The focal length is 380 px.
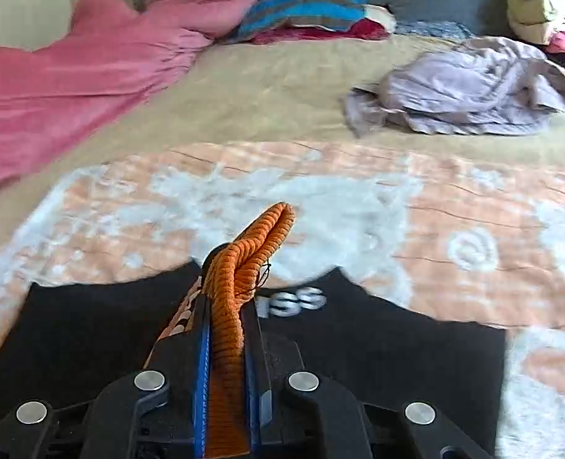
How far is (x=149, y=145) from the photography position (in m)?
0.672

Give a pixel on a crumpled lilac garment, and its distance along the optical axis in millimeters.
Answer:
(469, 86), 623 millimeters

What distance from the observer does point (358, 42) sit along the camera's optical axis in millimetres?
1297

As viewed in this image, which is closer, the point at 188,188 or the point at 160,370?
the point at 160,370

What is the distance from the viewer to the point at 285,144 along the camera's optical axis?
0.562 metres

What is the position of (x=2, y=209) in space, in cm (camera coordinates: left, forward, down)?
(48.5, 52.9, -3.0)

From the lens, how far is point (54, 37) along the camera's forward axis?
2099mm

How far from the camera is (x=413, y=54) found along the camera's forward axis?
3.641ft

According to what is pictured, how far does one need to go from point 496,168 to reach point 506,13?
1542mm

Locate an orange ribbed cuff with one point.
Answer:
(247, 277)

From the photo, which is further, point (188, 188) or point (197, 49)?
point (197, 49)

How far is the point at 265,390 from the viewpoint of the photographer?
75 millimetres

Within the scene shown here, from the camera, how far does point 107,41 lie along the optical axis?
0.945 m

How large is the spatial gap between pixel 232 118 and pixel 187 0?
3.639 feet

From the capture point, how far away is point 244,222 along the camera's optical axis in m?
0.425

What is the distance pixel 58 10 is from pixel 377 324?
293.8cm

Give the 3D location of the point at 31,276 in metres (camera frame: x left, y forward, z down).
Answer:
(0.285, 0.365, 0.058)

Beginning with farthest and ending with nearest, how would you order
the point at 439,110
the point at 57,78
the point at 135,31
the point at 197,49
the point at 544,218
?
1. the point at 197,49
2. the point at 135,31
3. the point at 57,78
4. the point at 439,110
5. the point at 544,218

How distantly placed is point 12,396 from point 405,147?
1.911ft
